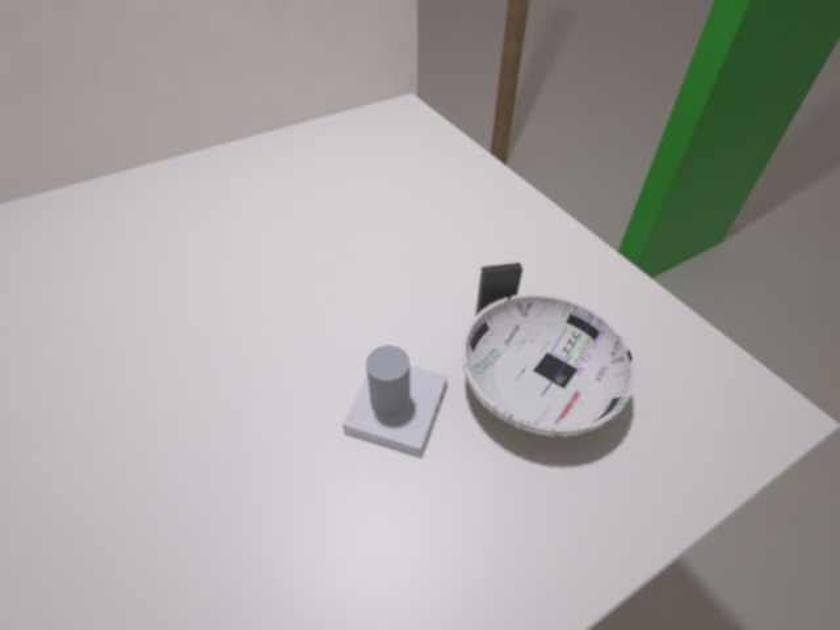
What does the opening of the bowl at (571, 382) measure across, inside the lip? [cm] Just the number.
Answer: 16.0
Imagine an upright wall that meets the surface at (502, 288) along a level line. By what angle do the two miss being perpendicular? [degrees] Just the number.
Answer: 90
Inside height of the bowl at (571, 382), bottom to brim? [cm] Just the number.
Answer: 4.0
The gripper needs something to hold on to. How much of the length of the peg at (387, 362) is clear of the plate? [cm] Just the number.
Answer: 6.2
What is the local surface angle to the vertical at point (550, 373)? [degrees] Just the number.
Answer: 90
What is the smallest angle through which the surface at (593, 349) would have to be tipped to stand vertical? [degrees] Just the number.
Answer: 48
